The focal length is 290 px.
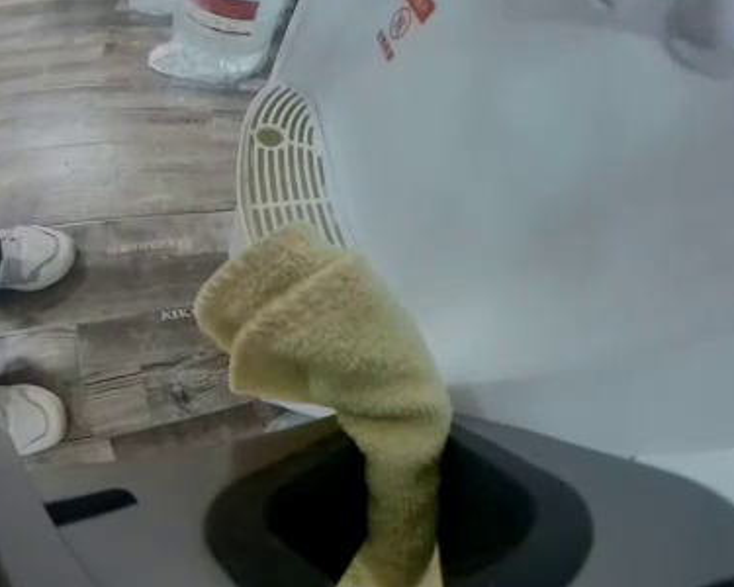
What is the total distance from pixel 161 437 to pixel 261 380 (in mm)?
529

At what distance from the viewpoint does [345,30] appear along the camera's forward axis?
0.152m

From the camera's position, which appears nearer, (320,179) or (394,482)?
(394,482)

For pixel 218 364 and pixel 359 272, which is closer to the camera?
pixel 359 272

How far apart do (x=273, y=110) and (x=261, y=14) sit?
2.137 feet

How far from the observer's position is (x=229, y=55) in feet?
1.979

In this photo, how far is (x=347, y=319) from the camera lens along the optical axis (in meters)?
0.081

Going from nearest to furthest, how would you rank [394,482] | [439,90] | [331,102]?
[394,482] → [439,90] → [331,102]

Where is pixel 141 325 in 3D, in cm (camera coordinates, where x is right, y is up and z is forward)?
(-40.0, -6.2, 47.7)

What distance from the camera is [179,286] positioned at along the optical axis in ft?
1.712

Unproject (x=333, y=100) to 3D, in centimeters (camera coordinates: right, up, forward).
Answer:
(-2.6, 13.1, 18.2)

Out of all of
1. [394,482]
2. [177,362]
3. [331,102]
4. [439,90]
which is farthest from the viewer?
[177,362]

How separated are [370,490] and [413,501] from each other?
14 mm

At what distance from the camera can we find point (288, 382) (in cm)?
8.9

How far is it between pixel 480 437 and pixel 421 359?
0.030 m

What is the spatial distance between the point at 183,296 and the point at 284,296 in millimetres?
544

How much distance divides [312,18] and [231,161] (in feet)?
1.838

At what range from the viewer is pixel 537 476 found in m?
0.059

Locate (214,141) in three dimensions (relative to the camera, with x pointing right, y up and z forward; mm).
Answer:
(-365, 345, 619)

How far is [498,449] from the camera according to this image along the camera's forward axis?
74 millimetres

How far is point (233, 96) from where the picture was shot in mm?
668

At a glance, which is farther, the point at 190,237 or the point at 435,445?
the point at 190,237

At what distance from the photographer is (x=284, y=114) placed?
0.634ft
